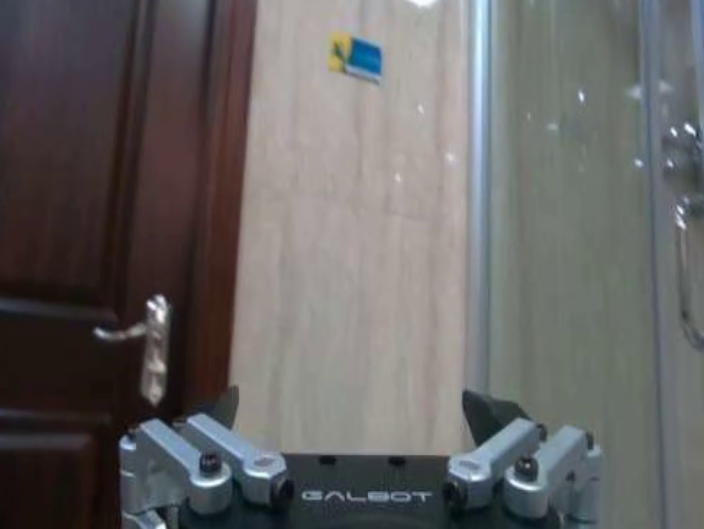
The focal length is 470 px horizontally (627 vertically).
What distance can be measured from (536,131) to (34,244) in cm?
103.7

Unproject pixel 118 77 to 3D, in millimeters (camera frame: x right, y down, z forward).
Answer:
(-462, -277, 889)

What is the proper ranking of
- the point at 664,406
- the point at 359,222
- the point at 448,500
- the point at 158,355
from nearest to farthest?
the point at 448,500, the point at 664,406, the point at 158,355, the point at 359,222

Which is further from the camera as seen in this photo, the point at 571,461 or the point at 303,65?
the point at 303,65

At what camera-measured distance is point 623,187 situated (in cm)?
77.9

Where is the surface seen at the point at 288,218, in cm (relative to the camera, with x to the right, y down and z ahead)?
(-12.4, -6.8, 90.4)

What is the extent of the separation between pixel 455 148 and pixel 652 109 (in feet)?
1.322

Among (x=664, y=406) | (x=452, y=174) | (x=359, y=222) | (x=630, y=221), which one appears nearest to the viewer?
(x=664, y=406)

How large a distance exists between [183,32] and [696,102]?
2.964ft

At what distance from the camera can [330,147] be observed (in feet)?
3.119

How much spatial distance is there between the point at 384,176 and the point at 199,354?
461 mm

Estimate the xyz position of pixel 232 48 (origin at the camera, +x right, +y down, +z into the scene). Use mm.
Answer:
(-229, -310, 874)

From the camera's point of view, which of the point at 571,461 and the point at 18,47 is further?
the point at 18,47

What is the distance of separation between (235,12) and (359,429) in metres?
0.653

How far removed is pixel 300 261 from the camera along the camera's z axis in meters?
0.905

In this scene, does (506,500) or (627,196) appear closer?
(506,500)

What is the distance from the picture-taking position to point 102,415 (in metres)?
0.833

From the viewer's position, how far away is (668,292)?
67.7 cm

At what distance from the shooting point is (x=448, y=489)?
0.448ft

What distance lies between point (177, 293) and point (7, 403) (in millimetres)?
312

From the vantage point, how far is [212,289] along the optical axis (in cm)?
82.2

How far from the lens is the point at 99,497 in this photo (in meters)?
0.822

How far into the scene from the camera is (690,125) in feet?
2.301
